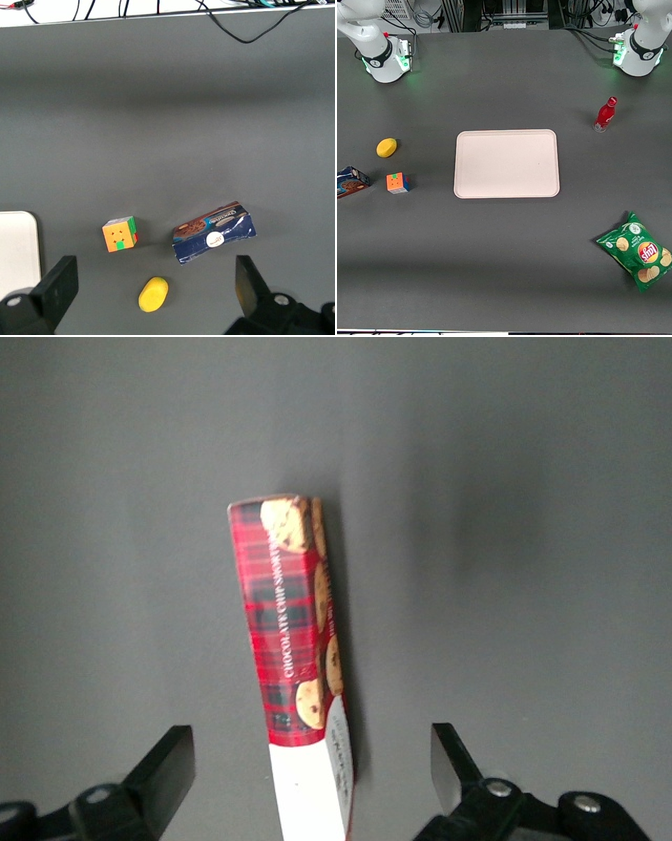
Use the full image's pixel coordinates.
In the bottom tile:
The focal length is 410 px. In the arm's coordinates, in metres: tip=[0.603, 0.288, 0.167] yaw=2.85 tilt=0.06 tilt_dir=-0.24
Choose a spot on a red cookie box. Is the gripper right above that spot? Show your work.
Red cookie box: pixel (298, 653)
Where the gripper would land: (331, 636)
Gap right in the image ≈ -0.016 m
Gap up in the image ≈ 0.007 m (as if seen from straight overhead; perspective puts the point's pixel below the landing spot)
Image right, in the arm's axes = (cos(yaw), sin(yaw)) = (cos(2.85), sin(2.85)) = (-0.958, 0.287)
Image up, in the arm's axes = (-sin(yaw), cos(yaw)) = (-0.287, -0.958)
Move = gap right × image right + gap up × image up = -0.016 × (-0.958, 0.287) + 0.007 × (-0.287, -0.958) = (0.013, -0.011) m
Target = tip + move = (0.603, 0.288) + (0.013, -0.011) = (0.616, 0.277) m
Distance to move = √(0.013² + (-0.011)²) = 0.017 m
Lined up (within 0.02 m)? 0.017 < 0.02, so yes
